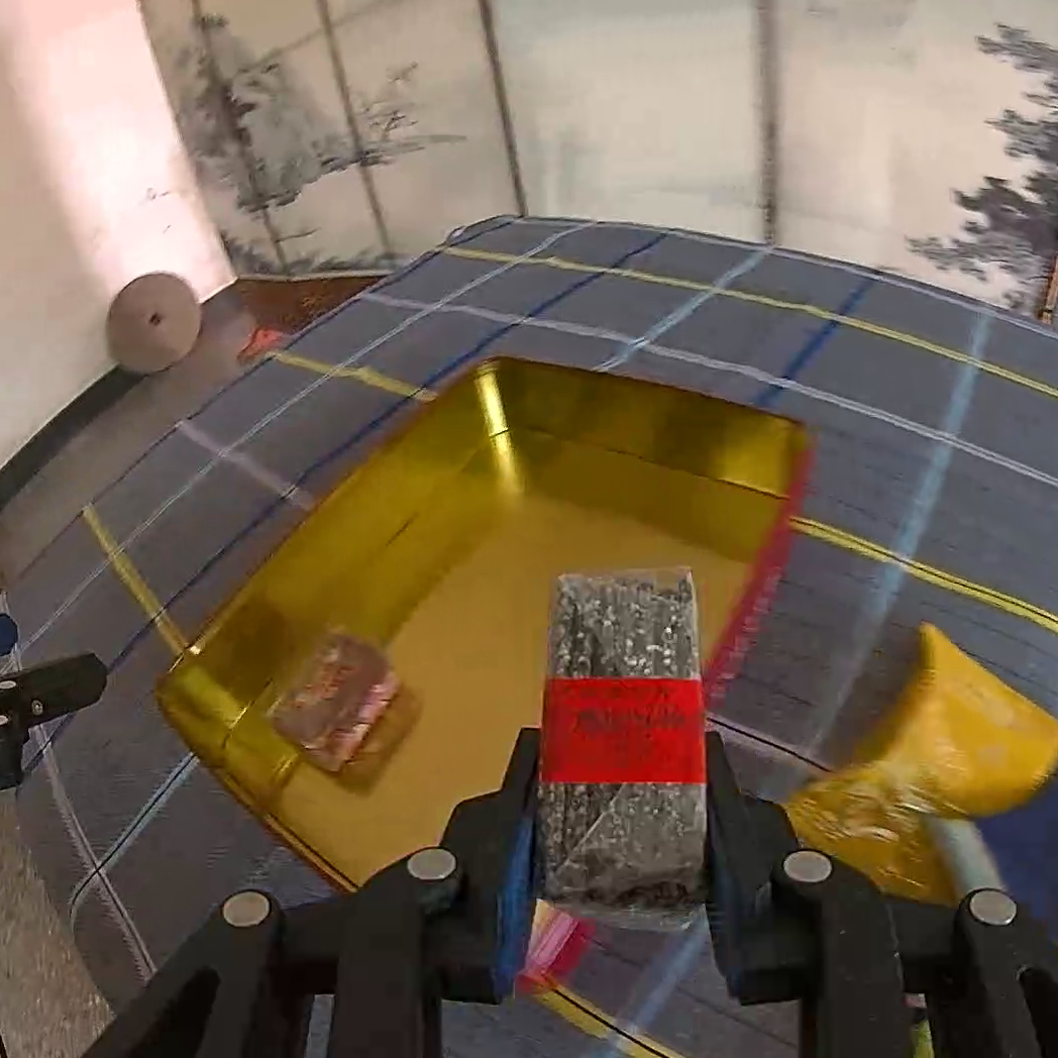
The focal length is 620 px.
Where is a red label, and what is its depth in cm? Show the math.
Location: (608, 729)
Edges: (542, 730), (704, 730)
Apparent span = 704 - 542 = 162 px
Actual span ≈ 2.7 cm
Depth = focal length · actual span / apparent span = 620 · 2.7 / 162 = 10.3 cm
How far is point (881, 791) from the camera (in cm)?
17.9
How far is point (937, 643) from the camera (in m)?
0.21
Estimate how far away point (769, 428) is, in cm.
25.5
